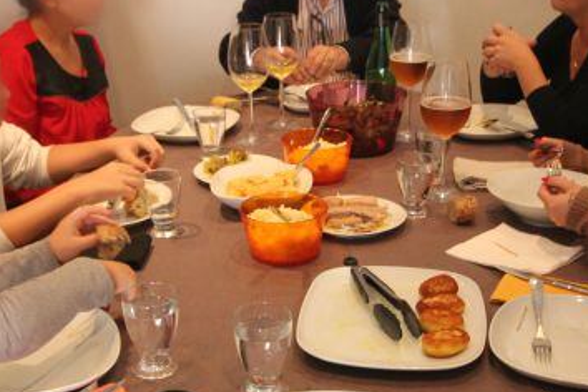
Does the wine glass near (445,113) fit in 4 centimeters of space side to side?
No
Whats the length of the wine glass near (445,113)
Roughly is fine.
0.25 meters
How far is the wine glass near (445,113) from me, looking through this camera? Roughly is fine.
1.79 meters
